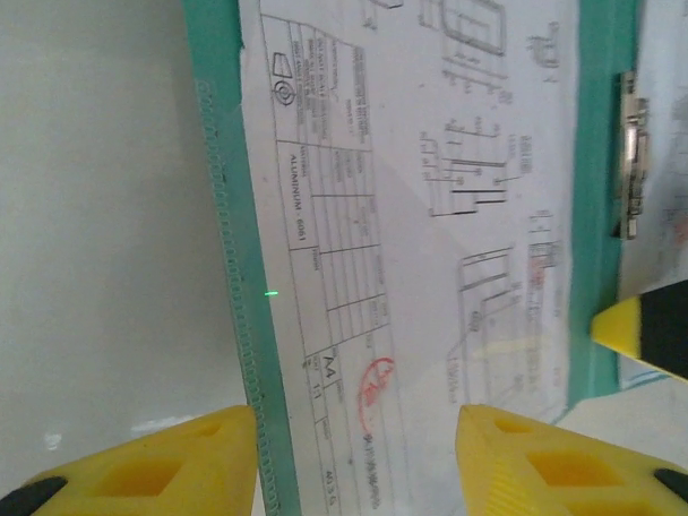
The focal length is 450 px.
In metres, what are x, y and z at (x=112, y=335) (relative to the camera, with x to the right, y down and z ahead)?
(-0.095, 0.032, 0.182)

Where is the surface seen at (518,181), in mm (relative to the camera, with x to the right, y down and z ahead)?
(94, -41, 237)

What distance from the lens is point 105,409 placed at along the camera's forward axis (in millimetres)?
184

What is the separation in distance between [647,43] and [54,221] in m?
0.317

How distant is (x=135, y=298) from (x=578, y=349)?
247 mm

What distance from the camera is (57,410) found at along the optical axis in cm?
17.9

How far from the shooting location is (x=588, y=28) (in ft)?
0.780

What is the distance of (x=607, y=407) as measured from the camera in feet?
0.932

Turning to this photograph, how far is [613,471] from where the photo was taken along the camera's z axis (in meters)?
0.063

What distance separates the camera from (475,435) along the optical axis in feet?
0.263

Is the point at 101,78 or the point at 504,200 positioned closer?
the point at 101,78

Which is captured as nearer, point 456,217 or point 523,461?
point 523,461

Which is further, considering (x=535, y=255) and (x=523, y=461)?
(x=535, y=255)

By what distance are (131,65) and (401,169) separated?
117 mm

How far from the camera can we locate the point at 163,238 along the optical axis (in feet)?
0.602

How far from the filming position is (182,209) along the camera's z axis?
0.605ft

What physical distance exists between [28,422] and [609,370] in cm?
31.1

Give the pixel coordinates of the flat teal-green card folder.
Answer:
(229, 162)
